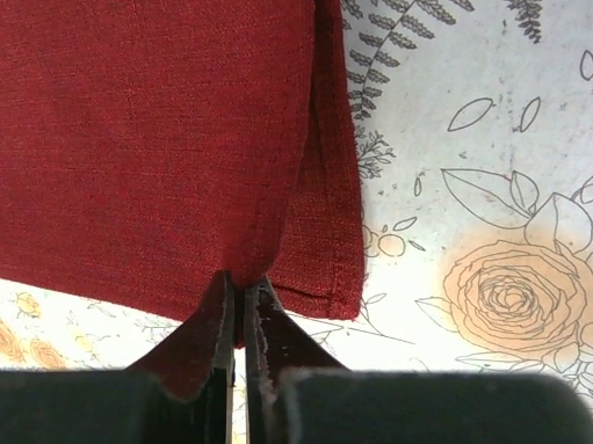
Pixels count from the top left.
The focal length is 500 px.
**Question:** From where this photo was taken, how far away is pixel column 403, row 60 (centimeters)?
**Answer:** around 13.1 centimeters

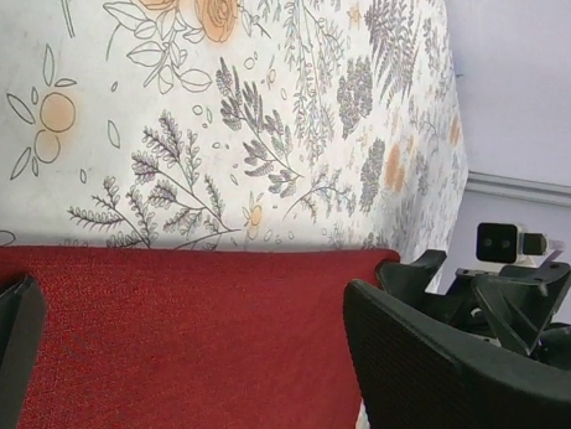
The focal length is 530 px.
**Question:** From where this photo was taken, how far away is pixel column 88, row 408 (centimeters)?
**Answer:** around 17.1 centimeters

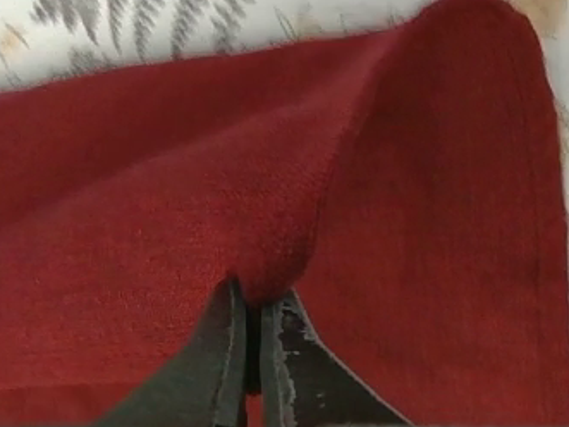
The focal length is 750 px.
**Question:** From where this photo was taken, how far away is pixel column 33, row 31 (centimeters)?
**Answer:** around 31.7 centimeters

